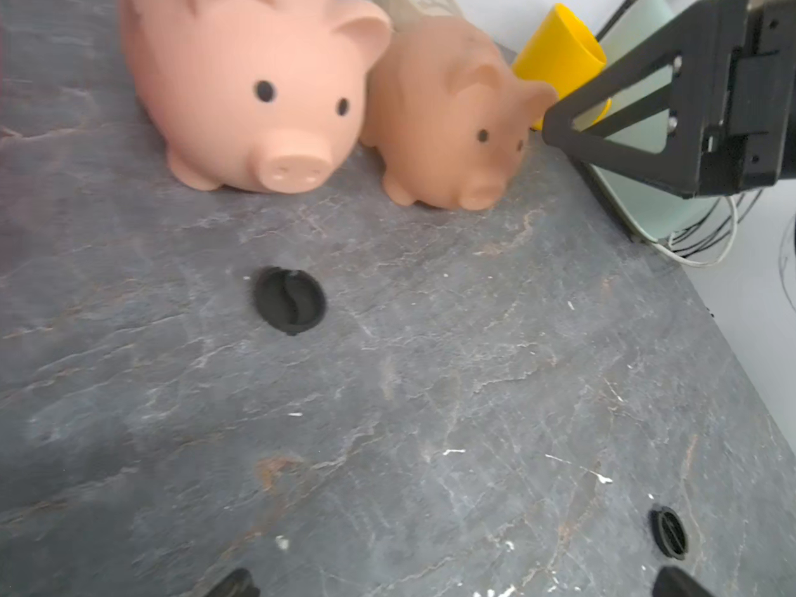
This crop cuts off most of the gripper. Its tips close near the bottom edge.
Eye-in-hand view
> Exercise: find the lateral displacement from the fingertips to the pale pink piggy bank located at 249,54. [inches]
Left by 3.2 in.
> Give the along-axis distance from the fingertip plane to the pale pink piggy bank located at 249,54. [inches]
5.3 in.
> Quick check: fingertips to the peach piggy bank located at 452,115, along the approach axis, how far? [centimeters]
22.4 cm.
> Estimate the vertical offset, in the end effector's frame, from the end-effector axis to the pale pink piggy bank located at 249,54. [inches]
Up by 4.2 in.
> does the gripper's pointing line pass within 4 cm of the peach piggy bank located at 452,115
Nope.
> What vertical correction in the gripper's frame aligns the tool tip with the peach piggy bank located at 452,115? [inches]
Up by 3.3 in.
